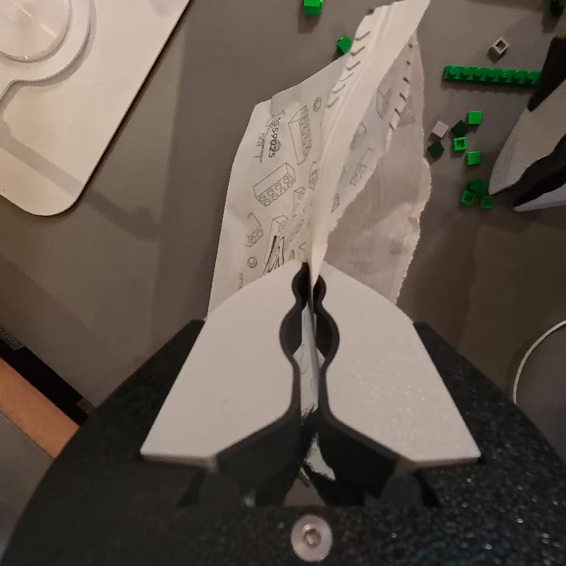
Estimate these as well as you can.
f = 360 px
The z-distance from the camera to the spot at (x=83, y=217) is 26.5 cm.
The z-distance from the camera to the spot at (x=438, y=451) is 6.2 cm.
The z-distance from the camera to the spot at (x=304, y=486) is 26.7 cm.
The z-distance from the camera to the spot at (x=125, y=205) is 26.1 cm.
